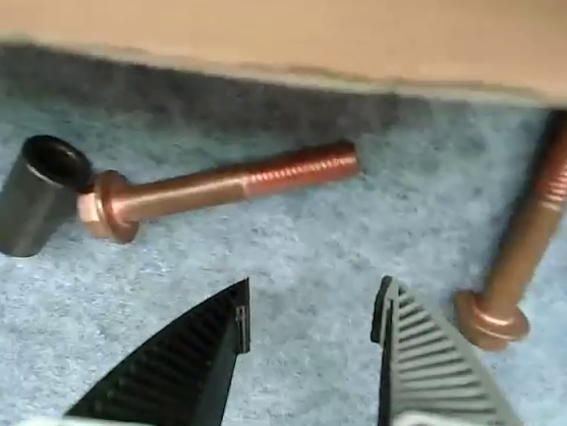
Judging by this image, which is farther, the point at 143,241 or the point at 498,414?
the point at 143,241

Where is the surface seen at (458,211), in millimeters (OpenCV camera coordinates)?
(46, 0, 124)

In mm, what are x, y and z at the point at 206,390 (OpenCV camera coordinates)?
(-15, 35, 90)

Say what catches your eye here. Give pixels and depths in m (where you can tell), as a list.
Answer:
- grey tabletop [353,246]: 0.134 m
- loose sleeve [33,198]: 0.123 m
- cardboard box [282,32]
- bolt [220,188]: 0.124 m

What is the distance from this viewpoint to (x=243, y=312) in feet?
0.387

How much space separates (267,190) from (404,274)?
1.95 inches

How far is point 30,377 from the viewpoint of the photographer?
0.186 m

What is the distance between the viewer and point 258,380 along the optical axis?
172mm

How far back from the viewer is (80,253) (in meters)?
0.148

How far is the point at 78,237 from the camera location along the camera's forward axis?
14.5 cm

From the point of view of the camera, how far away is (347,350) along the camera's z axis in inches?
6.25

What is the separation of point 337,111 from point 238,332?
6.1 cm

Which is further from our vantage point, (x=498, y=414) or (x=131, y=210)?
(x=131, y=210)

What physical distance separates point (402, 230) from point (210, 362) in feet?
0.211

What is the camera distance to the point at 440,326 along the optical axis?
0.106 metres

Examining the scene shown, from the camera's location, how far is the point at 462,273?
5.38 inches

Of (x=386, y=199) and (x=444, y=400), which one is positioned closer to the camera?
(x=444, y=400)

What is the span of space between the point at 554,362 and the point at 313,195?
0.332 ft
